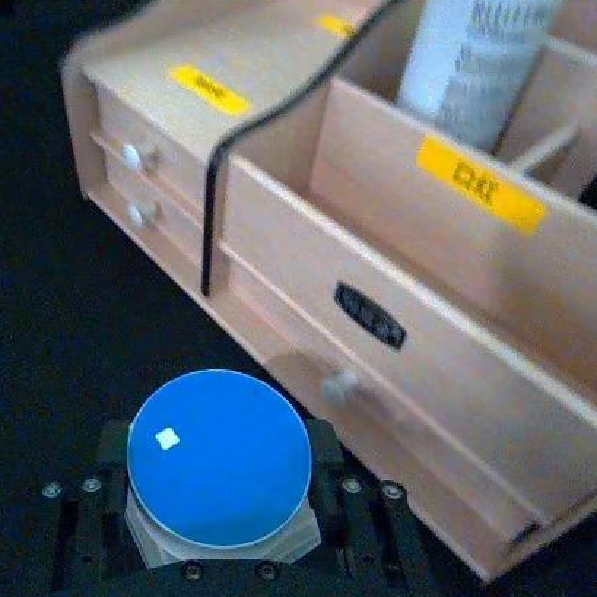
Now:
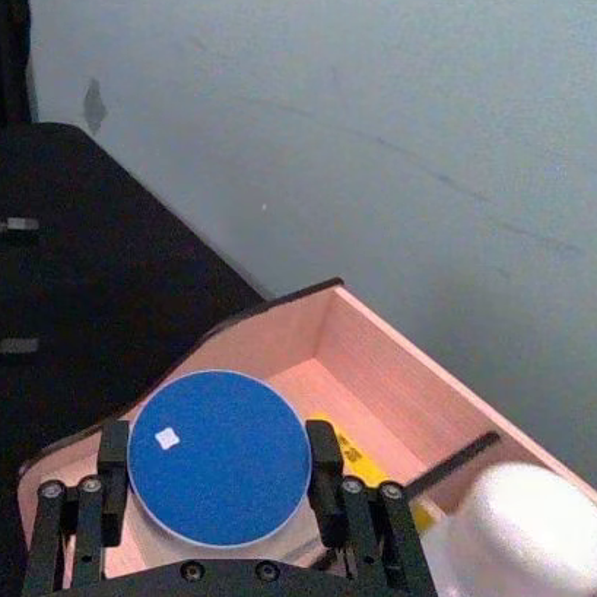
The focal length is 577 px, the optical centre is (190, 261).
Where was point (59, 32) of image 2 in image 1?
out of view
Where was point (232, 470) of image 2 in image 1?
moved
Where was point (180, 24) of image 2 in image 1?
out of view
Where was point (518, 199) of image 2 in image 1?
out of view
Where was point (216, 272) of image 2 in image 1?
hidden
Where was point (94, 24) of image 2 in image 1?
out of view
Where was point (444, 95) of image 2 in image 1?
out of view
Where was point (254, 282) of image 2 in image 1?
hidden
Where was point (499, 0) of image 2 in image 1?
out of view
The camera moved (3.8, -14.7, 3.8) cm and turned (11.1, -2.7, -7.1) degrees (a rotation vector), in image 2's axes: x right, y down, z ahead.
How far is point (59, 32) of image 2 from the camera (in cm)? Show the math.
In image 1: out of view, so can't triangulate
Depth by eye ≈ 76.8 cm
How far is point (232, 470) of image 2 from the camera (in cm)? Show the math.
In image 1: it moved, so can't triangulate
Depth by eye ≈ 14.8 cm
